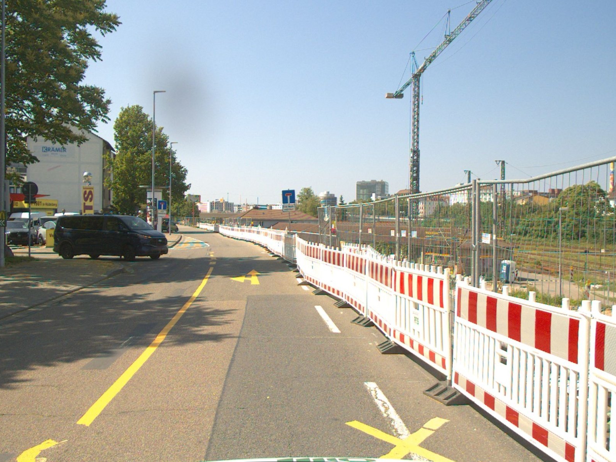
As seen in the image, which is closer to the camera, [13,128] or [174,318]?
[174,318]

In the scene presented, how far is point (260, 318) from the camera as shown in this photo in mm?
10555

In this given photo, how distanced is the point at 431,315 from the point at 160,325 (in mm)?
5034

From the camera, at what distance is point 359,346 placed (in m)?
8.09

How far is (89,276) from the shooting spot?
744 inches

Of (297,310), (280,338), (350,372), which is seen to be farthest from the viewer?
(297,310)

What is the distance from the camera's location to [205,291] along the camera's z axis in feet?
50.0

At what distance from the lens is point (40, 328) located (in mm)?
9868

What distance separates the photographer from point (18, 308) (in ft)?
39.4

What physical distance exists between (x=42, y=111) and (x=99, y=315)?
15168 millimetres

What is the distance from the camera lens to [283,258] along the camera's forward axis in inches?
1062

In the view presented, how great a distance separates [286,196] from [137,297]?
48.6 feet

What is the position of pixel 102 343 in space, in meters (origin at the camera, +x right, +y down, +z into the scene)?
(-2.77, 1.45, 8.32)

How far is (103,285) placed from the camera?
17392 millimetres

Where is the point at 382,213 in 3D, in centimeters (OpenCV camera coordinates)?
(132, -31, 1111)

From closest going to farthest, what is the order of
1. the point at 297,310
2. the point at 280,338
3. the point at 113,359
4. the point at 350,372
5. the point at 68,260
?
1. the point at 350,372
2. the point at 113,359
3. the point at 280,338
4. the point at 297,310
5. the point at 68,260

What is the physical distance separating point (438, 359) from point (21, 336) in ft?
20.4

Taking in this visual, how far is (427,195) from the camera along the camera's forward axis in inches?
333

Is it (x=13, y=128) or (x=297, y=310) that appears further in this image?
(x=13, y=128)

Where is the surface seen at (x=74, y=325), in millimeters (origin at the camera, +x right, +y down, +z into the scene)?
(-3832, 1467, 10102)

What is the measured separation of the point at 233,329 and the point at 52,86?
16.0 metres

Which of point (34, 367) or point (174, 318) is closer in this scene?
point (34, 367)

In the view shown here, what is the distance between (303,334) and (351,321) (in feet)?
5.30
